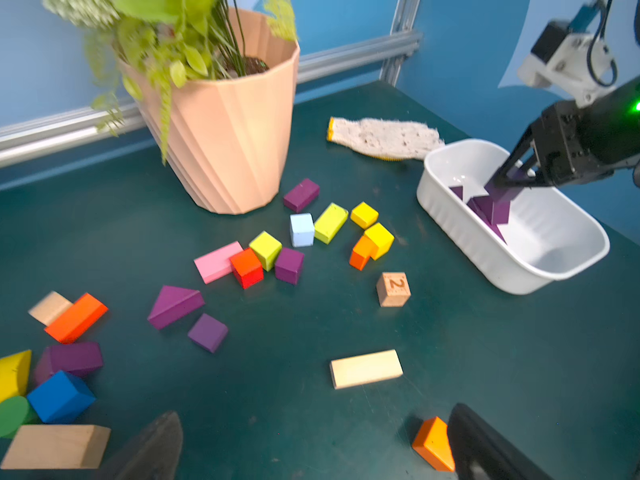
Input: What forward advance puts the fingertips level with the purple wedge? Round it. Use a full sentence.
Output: The fingertips would come level with the purple wedge after a forward move of 7 inches.
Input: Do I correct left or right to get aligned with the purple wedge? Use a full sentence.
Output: Relative to the gripper, the purple wedge is on the left.
